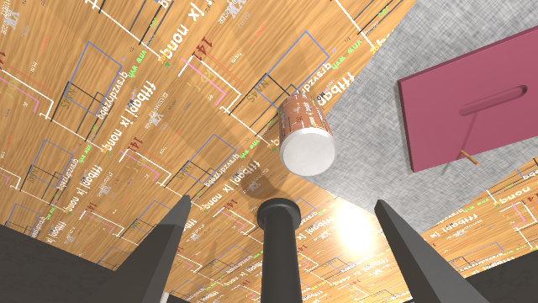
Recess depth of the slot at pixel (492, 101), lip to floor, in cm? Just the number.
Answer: 0.5
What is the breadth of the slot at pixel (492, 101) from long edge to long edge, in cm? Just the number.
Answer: 2.0
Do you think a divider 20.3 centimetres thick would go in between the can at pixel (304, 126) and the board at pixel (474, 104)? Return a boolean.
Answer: False
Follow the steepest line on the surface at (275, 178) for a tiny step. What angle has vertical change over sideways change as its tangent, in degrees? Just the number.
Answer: 0
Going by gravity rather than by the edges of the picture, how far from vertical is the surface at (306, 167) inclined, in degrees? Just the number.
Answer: 90
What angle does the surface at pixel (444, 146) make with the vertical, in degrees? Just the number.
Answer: 90
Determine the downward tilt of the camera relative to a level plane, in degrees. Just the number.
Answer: 58
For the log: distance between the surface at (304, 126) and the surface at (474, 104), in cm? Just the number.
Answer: 28.7
